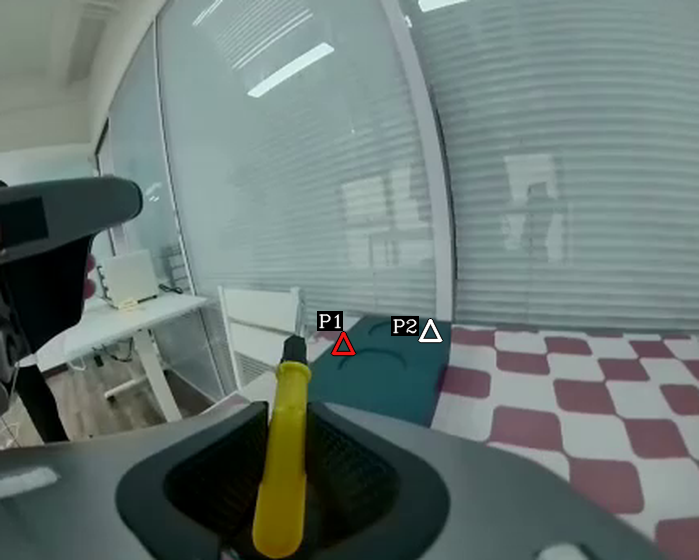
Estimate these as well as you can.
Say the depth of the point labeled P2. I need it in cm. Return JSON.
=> {"answer_cm": 34.5}
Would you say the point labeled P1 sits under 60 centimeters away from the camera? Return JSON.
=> {"answer": true}
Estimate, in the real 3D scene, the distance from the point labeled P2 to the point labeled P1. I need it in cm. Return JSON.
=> {"answer_cm": 12.5}
